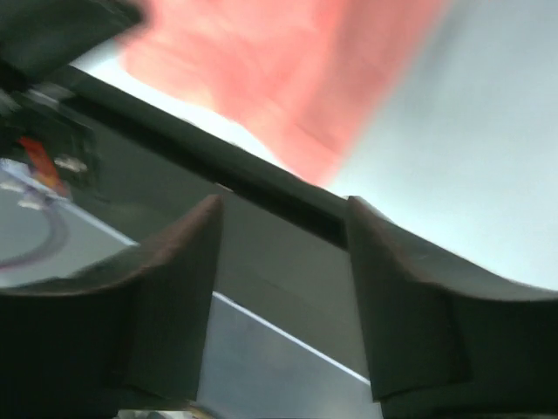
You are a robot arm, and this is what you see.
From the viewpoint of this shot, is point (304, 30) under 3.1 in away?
No
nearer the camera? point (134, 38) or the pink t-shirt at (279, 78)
The pink t-shirt at (279, 78)
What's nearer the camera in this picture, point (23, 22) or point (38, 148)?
Point (23, 22)
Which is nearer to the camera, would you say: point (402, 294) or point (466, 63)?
Point (402, 294)
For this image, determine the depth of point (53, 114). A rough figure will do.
~11 in
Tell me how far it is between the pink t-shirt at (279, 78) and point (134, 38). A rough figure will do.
~4 in
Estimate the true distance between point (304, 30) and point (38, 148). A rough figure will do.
~11 in
